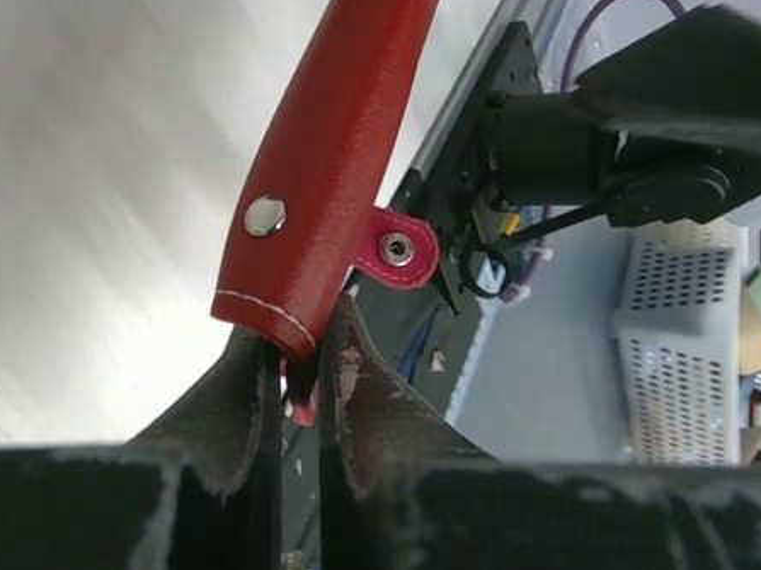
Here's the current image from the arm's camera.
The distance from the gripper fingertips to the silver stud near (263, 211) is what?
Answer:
Approximately 43 mm
